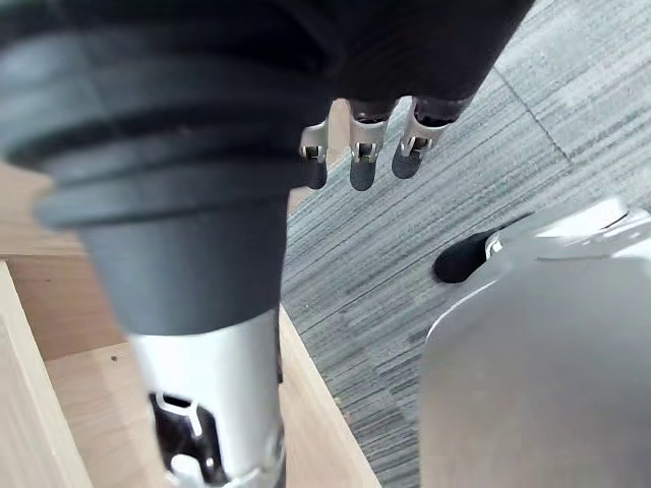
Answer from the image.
What distance is pixel <336, 346> from the camera at? In mm, please. Just the number.
Answer:
658
Please give distance of pixel <526, 79> from pixel <461, 205>. In mm, please. Just the number.
Answer:
241
Work out how far pixel <380, 421> is from the camera's viewpoint. In mm, please. Just the number.
Answer:
616
Compare pixel <457, 331> with pixel <637, 191>: which one is closer to the camera?
Answer:
pixel <457, 331>
